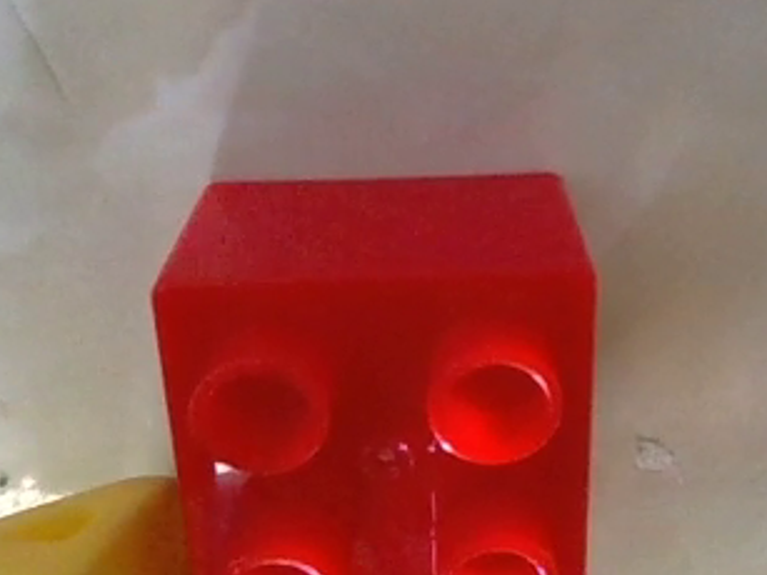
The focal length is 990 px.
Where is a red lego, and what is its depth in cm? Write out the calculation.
Location: (378, 338)
Edges: (172, 427), (589, 416)
Span in the image = √((589 - 172)² + (427 - 416)²) = 417 px
Actual span ≈ 3.1 cm
Depth = focal length × actual span / span in the image = 990 × 3.1 / 417 = 7.4 cm
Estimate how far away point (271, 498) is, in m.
0.074
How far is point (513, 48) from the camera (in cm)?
8.4
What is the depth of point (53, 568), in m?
0.071
